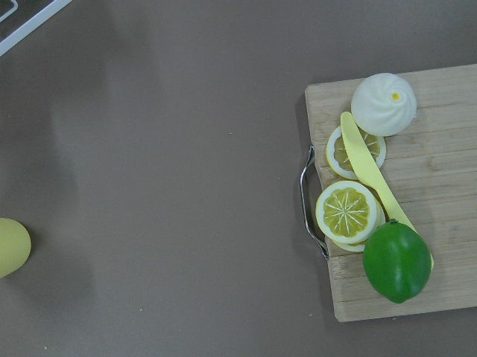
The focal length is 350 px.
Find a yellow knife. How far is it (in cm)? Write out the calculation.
Pixel: (365, 167)
Endpoints: (361, 181), (379, 171)
Span in the image = √((379 − 361)² + (181 − 171)²) = 21 px
Physical span ≈ 1.9 cm
Distance = focal length × physical span ÷ span in the image = 350 × 1.9 ÷ 21 = 31.7 cm
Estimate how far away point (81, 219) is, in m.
0.366
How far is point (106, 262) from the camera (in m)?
0.362
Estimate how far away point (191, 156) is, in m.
0.366
